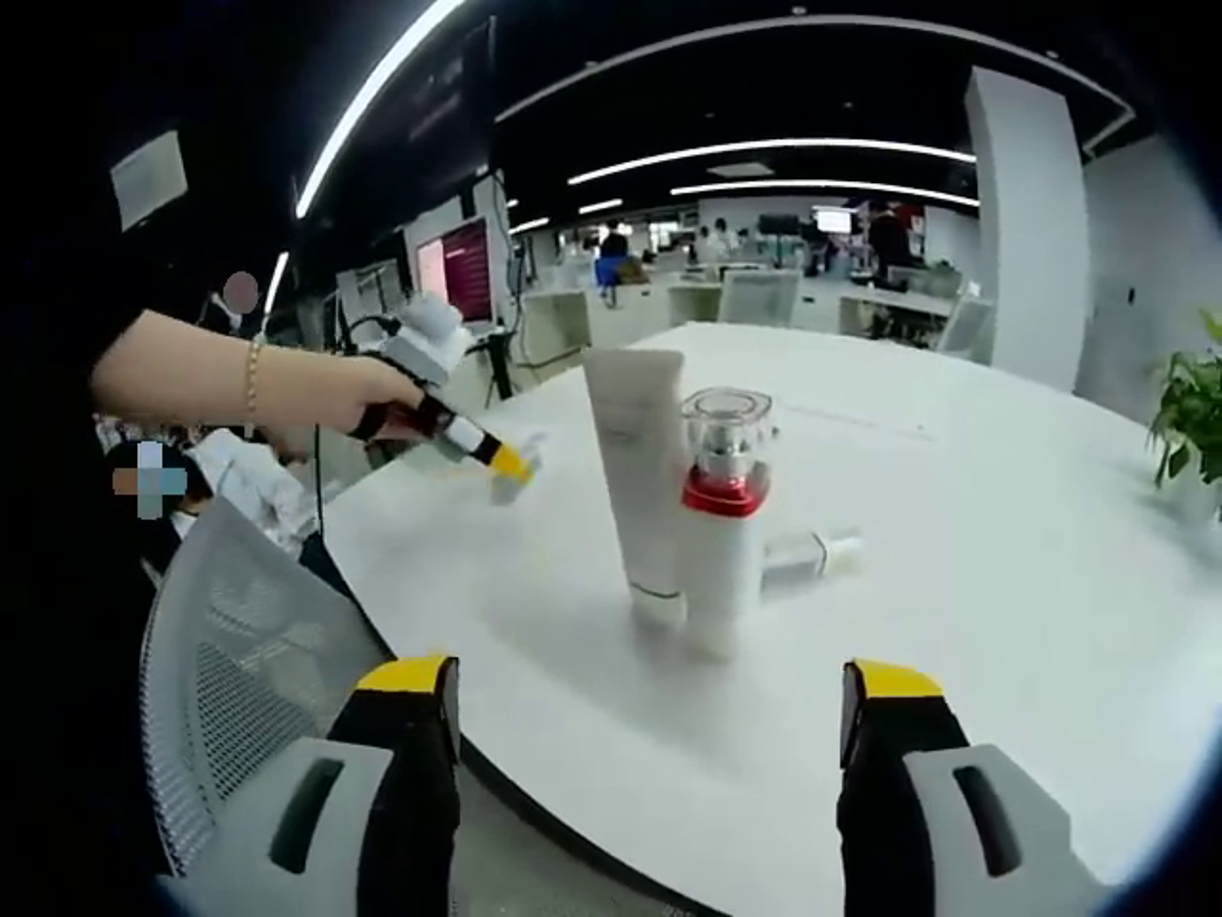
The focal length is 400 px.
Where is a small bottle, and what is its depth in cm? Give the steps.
Pixel: (718, 549)
Edges: (679, 521), (761, 525)
Apparent span = √((761 - 679)² + (525 - 521)²) = 82 px
True span ≈ 4.1 cm
Distance = focal length · true span / apparent span = 400 · 4.1 / 82 = 20.0 cm
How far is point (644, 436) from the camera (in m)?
0.205
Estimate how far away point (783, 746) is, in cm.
18.2
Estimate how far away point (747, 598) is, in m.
0.213
